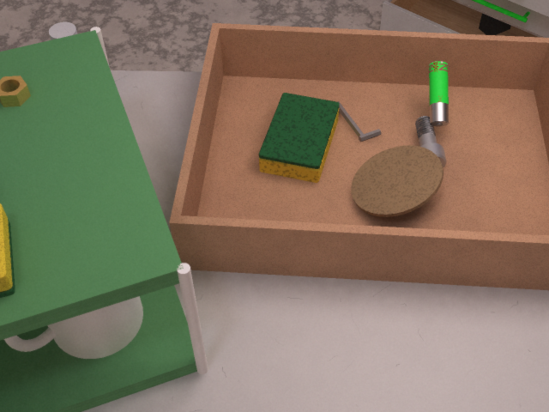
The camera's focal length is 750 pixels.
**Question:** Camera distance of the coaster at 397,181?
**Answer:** 31.0 in

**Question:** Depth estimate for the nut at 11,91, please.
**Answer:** 27.0 in

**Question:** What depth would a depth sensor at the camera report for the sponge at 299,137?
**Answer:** 32.4 in

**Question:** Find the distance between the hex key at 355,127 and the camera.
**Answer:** 34.0 in

